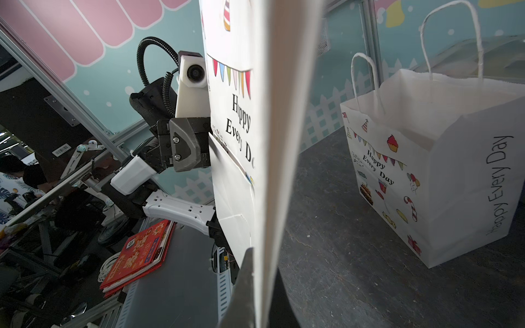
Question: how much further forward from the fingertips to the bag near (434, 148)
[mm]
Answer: 143 millimetres

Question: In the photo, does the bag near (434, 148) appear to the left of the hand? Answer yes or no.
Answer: no

